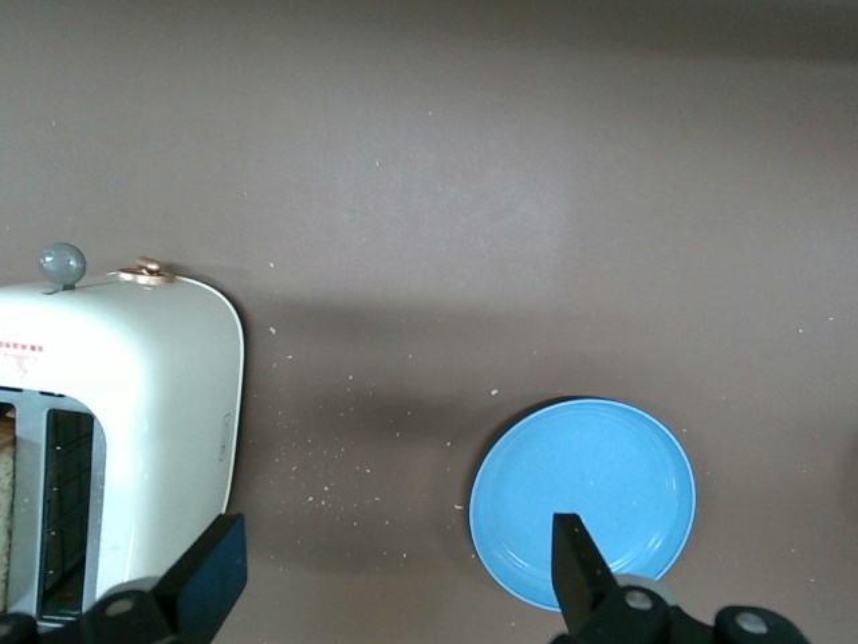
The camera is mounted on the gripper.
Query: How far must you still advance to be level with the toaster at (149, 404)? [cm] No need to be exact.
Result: 12 cm
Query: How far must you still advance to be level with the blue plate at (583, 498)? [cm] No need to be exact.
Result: 29 cm
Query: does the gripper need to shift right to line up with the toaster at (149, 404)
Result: nope
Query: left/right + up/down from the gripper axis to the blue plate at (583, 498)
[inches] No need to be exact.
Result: right 6 in, then down 5 in
